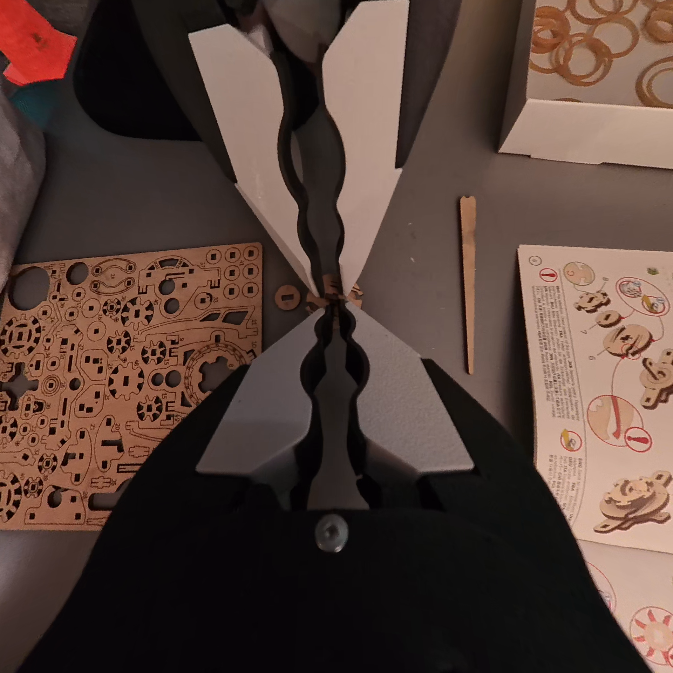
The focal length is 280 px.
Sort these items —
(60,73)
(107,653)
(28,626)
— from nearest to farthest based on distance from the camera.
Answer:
1. (107,653)
2. (28,626)
3. (60,73)

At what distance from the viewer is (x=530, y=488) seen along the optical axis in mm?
61

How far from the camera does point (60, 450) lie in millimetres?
169

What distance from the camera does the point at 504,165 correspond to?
171 millimetres

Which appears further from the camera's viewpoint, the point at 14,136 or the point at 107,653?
the point at 14,136

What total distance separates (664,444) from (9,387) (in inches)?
14.12

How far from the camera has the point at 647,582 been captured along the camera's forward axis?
0.417 feet

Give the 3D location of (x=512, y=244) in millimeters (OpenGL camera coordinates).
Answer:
(102, 53, -163)

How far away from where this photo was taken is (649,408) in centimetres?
12.7

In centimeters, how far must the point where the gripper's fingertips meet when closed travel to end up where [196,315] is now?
8.8

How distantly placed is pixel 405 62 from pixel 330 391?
13.8 centimetres

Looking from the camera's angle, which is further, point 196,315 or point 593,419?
point 196,315

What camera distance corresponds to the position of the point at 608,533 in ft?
0.42

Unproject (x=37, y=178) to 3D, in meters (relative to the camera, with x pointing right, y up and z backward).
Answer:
(-0.209, 0.111, -0.197)

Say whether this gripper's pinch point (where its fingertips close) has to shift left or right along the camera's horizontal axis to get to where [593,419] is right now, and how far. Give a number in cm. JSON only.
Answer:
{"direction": "right", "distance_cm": 11.9}

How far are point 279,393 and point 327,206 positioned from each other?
0.456ft

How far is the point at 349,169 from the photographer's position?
10.4 centimetres

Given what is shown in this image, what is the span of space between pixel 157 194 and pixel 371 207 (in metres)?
0.17

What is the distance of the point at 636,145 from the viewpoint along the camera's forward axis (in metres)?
0.15

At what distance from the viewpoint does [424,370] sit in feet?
0.31

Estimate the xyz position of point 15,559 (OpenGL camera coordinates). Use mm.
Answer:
(-184, -128, -162)

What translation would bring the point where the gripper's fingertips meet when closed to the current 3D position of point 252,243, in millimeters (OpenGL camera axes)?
(-52, 46, -26)

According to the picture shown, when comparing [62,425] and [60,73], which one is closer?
[62,425]

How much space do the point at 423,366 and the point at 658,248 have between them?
0.17m

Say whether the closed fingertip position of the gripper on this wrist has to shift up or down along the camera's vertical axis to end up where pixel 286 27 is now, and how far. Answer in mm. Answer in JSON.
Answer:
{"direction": "up", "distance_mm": 93}

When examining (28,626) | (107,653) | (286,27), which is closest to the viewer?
(107,653)

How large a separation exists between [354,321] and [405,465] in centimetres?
6.5
